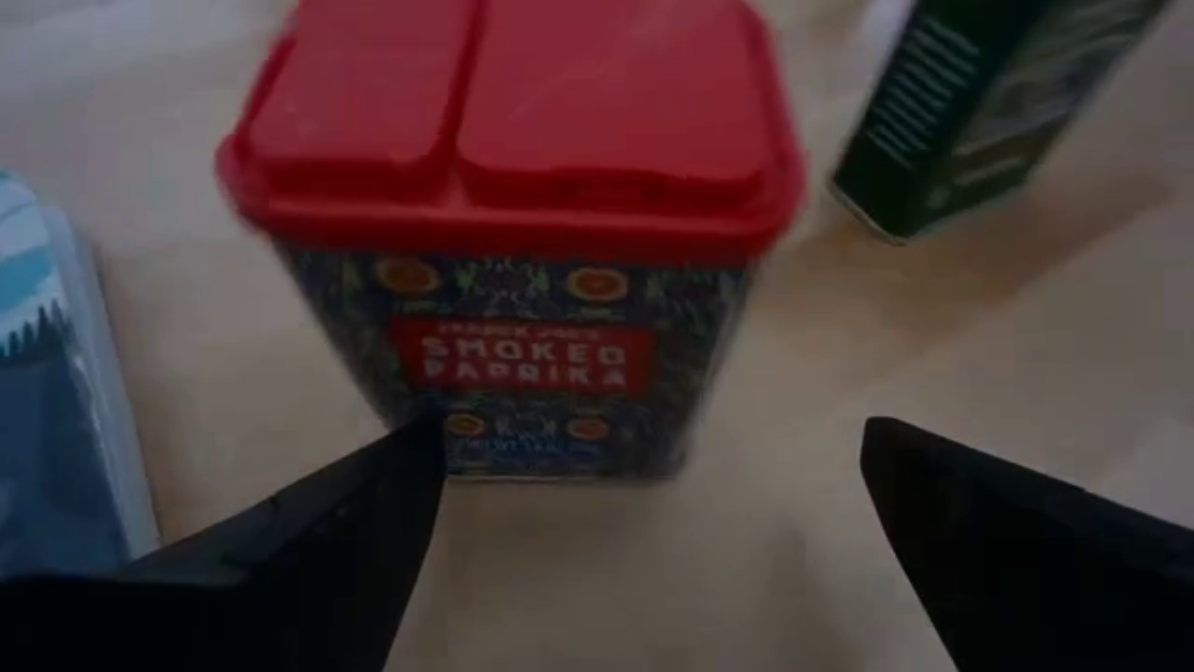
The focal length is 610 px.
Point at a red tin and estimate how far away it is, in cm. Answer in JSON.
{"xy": [513, 223], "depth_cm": 6.3}
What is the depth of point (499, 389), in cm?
9.3
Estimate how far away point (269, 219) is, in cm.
6.2
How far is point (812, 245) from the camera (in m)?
0.167
